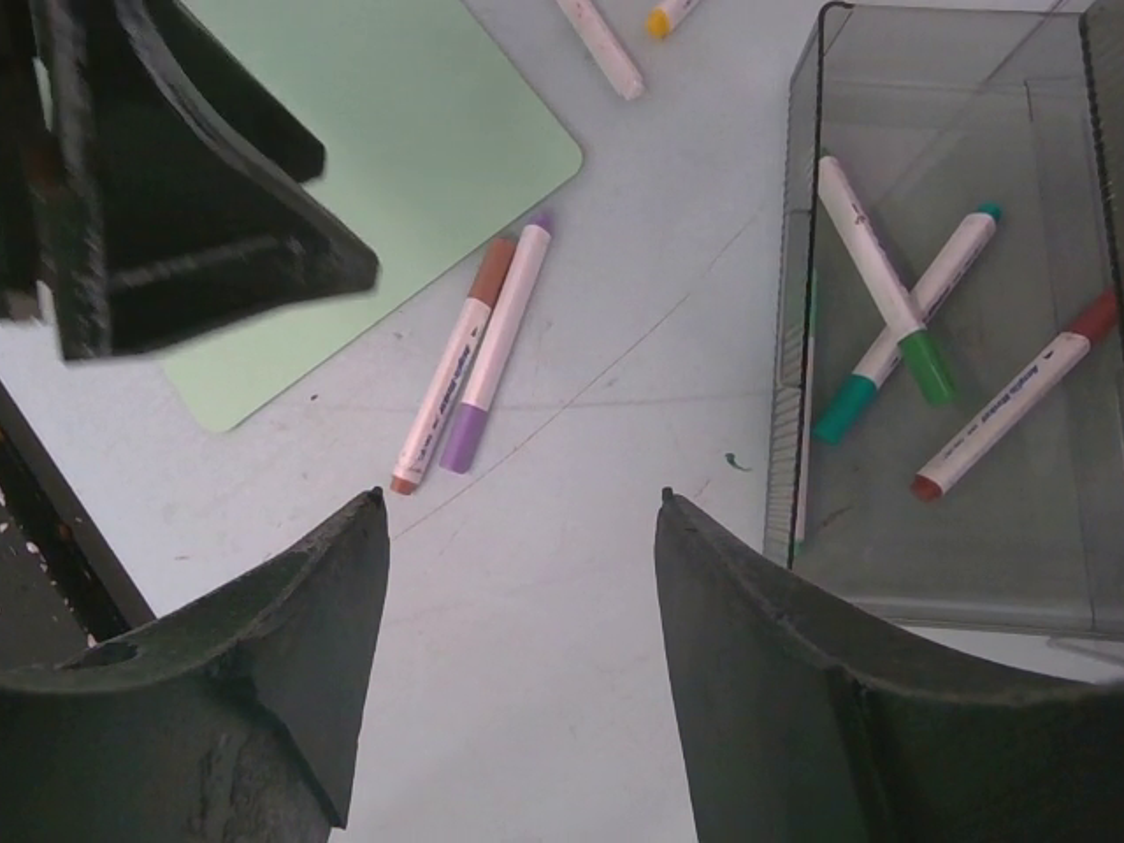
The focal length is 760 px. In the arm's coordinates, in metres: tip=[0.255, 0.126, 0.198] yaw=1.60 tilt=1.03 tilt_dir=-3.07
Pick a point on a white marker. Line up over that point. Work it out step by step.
White marker: at (612, 60)
Going straight down, the gripper lands at: (555, 517)
Error right in the picture ~ 0.029 m
Error up in the picture ~ 0.208 m
Picture right, in the arm's axes = (cos(yaw), sin(yaw)) = (cos(1.60), sin(1.60)) = (-0.029, 1.000)
Picture up, in the arm's axes = (-sin(yaw), cos(yaw)) = (-1.000, -0.029)
Move = error right * picture right + error up * picture up = 0.029 * (-0.029, 1.000) + 0.208 * (-1.000, -0.029) = (-0.209, 0.023) m
Target = tip + move = (0.255, 0.126) + (-0.209, 0.023) = (0.046, 0.149) m
Length of the move = sqrt((-0.209)**2 + 0.023**2) = 0.210 m
Lined up to begin with (within 0.02 m)? 0.210 >= 0.02, so no
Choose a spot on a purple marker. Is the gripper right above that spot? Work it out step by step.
Purple marker: at (473, 413)
Going straight down, the gripper lands at: (555, 517)
Error right in the picture ~ -0.035 m
Error up in the picture ~ 0.045 m
Picture right, in the arm's axes = (cos(yaw), sin(yaw)) = (cos(1.60), sin(1.60)) = (-0.029, 1.000)
Picture up, in the arm's axes = (-sin(yaw), cos(yaw)) = (-1.000, -0.029)
Move = error right * picture right + error up * picture up = -0.035 * (-0.029, 1.000) + 0.045 * (-1.000, -0.029) = (-0.044, -0.036) m
Target = tip + move = (0.255, 0.126) + (-0.044, -0.036) = (0.211, 0.090) m
Length of the move = sqrt((-0.044)**2 + (-0.036)**2) = 0.057 m
Lined up (within 0.02 m)? 0.057 >= 0.02, so no
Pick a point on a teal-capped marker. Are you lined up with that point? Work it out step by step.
Teal-capped marker: at (968, 241)
Going straight down, the gripper lands at: (555, 517)
Error right in the picture ~ 0.176 m
Error up in the picture ~ 0.114 m
Picture right, in the arm's axes = (cos(yaw), sin(yaw)) = (cos(1.60), sin(1.60)) = (-0.029, 1.000)
Picture up, in the arm's axes = (-sin(yaw), cos(yaw)) = (-1.000, -0.029)
Move = error right * picture right + error up * picture up = 0.176 * (-0.029, 1.000) + 0.114 * (-1.000, -0.029) = (-0.119, 0.173) m
Target = tip + move = (0.255, 0.126) + (-0.119, 0.173) = (0.136, 0.299) m
Length of the move = sqrt((-0.119)**2 + 0.173**2) = 0.210 m
Lined up (within 0.02 m)? 0.210 >= 0.02, so no
